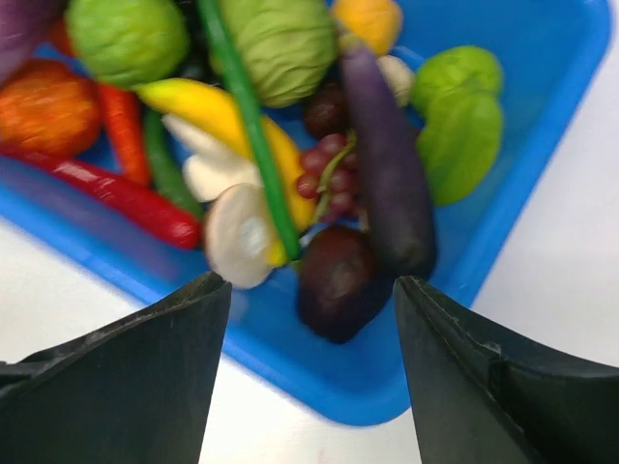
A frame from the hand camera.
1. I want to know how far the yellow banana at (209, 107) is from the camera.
11.4 in
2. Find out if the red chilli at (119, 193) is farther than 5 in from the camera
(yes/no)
yes
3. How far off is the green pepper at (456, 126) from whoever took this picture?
10.5 in
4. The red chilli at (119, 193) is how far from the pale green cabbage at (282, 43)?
6.3 in
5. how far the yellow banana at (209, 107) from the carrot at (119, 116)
3.5 in
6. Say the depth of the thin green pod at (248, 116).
11.3 in
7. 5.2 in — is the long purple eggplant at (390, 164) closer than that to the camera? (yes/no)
no
